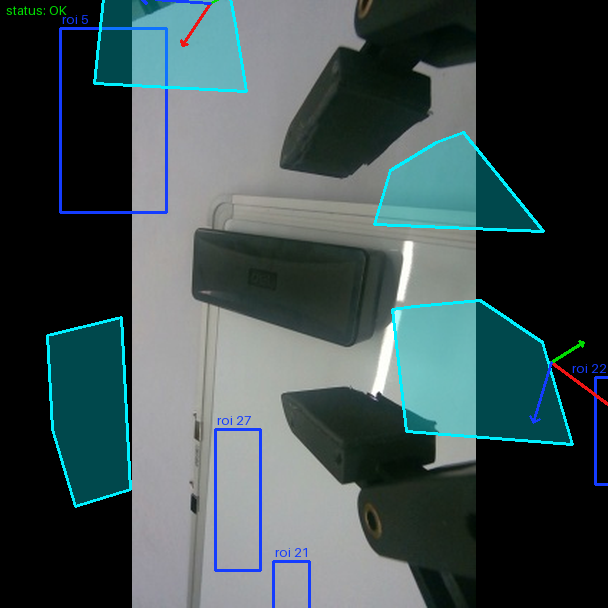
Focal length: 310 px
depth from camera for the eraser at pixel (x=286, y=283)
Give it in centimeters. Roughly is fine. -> Around 17 centimeters.
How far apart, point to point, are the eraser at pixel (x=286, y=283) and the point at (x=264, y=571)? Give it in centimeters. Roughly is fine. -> Close to 25 centimeters.
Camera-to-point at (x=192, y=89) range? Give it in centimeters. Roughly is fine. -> Its depth is about 25 centimeters.
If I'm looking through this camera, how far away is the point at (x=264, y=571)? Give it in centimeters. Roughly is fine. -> I'd say 26 centimeters.
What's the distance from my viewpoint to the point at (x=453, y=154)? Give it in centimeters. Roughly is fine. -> 15 centimeters or so.
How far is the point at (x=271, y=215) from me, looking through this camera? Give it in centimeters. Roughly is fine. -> Estimated at 21 centimeters.
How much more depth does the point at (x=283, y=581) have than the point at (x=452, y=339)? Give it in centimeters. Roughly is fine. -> About 9 centimeters.
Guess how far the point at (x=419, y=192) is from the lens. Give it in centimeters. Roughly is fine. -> Its depth is about 16 centimeters.
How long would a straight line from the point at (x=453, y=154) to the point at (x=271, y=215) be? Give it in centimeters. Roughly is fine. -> Best guess: 11 centimeters.
